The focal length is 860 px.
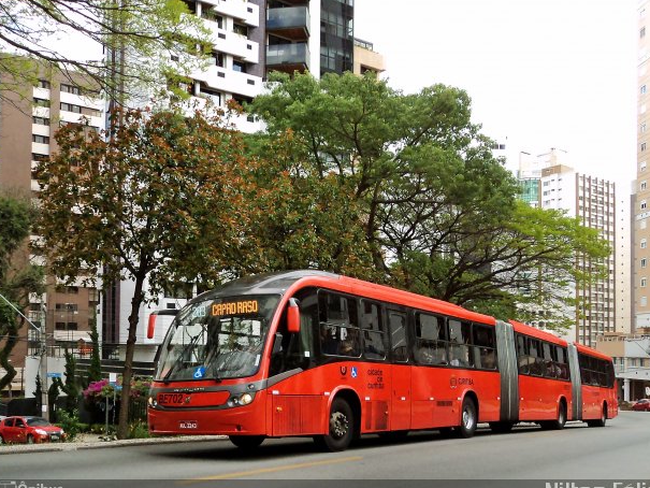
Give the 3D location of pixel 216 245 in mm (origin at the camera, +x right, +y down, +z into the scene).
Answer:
(-2381, 35, 18886)

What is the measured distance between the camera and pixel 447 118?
1218 inches

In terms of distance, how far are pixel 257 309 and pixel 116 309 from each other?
46.3 metres

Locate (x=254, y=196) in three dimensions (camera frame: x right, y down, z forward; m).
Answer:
(-1.93, -1.30, 23.48)

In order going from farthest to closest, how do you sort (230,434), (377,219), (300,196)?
(377,219)
(300,196)
(230,434)

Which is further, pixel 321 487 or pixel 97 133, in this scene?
pixel 97 133

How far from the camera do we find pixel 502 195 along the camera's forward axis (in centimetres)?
3118

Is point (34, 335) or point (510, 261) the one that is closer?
point (510, 261)

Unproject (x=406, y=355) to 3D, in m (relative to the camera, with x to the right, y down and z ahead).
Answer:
(1.67, 2.28, 17.61)

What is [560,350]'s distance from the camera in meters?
28.7

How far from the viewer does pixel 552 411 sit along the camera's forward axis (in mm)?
27458

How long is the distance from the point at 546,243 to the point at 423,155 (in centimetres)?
914

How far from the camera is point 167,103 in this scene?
22.3 m

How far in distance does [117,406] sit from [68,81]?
1279 cm

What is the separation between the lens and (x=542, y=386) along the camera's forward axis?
26590 millimetres

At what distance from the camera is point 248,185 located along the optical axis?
2186cm

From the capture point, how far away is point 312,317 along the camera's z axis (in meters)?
14.5

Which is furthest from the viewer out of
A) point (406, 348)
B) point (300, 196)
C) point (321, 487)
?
point (300, 196)

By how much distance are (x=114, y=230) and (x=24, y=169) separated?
65443mm

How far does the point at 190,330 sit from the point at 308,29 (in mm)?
47992

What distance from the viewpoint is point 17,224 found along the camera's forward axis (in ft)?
171

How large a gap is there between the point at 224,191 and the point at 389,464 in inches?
328
